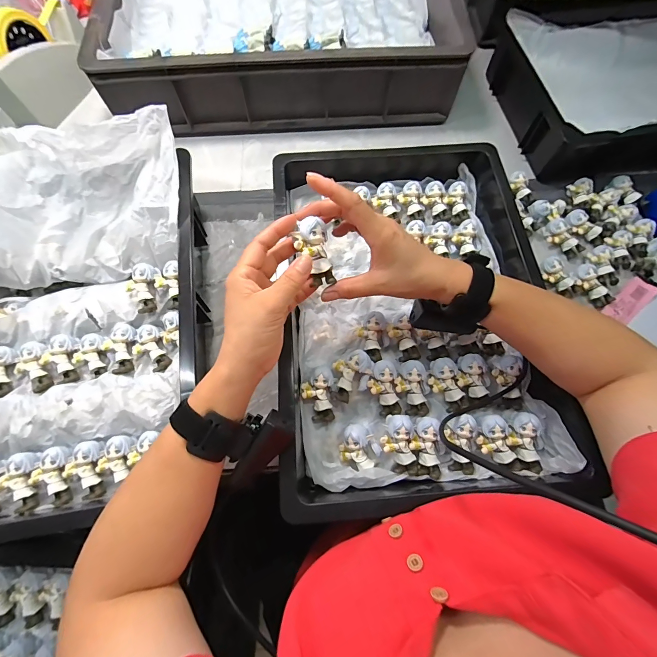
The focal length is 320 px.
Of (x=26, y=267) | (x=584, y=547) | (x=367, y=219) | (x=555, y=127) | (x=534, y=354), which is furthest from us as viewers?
(x=555, y=127)

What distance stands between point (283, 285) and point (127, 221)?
25.7cm

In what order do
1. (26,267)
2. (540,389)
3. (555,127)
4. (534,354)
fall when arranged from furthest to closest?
1. (555,127)
2. (26,267)
3. (540,389)
4. (534,354)

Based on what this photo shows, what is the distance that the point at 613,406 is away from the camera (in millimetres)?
266

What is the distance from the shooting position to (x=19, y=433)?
1.148ft

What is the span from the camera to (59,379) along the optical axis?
15.30 inches

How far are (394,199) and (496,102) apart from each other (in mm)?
285

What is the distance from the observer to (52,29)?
52.6 cm

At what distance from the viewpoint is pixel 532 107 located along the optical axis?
0.47 m

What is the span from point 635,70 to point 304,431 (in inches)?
29.13

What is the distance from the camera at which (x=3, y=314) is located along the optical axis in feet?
1.30

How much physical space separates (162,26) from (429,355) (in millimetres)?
688

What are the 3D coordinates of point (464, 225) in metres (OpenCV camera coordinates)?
(0.182, -0.137, 0.432)

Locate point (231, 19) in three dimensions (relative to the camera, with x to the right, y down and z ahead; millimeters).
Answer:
(-164, -524, 550)

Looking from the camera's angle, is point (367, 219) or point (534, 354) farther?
point (534, 354)

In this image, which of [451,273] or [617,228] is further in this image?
[617,228]

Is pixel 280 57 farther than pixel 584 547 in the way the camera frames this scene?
Yes

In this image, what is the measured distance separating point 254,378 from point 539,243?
0.45 m

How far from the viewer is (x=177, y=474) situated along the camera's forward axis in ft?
0.78

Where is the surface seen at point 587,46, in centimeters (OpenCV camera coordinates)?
(41.3, -44.9, 51.6)

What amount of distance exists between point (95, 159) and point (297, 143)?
30.3cm

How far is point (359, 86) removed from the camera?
1.611 ft

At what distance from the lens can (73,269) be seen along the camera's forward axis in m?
0.40
